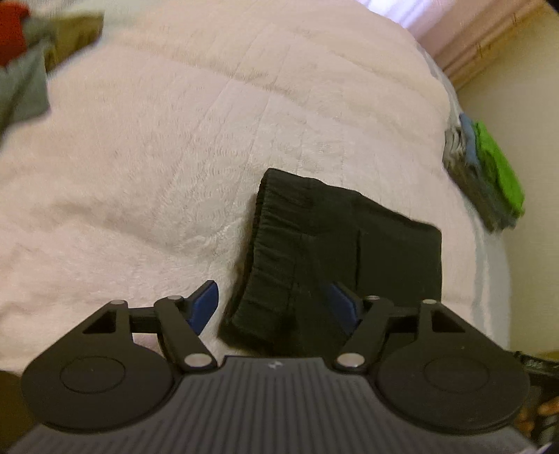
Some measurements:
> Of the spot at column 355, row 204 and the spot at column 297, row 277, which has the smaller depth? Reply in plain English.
Closer: the spot at column 297, row 277
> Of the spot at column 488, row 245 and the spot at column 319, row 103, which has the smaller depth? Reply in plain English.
Closer: the spot at column 319, row 103
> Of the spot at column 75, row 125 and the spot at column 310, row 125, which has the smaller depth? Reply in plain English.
Closer: the spot at column 75, row 125
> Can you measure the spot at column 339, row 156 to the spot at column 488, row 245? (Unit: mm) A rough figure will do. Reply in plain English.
~511 mm
